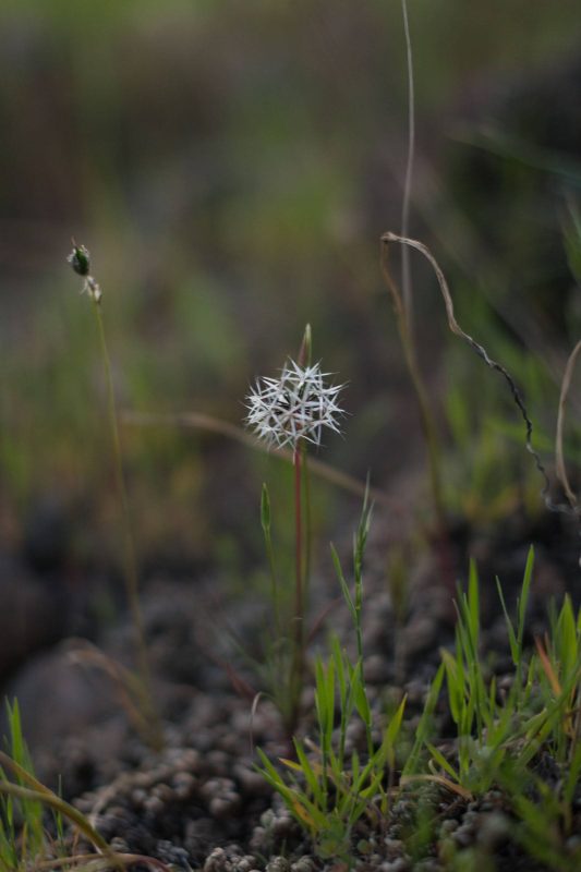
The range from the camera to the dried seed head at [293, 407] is 325 mm.
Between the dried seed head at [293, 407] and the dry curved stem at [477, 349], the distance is 53 mm.
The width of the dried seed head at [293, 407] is 28 mm.
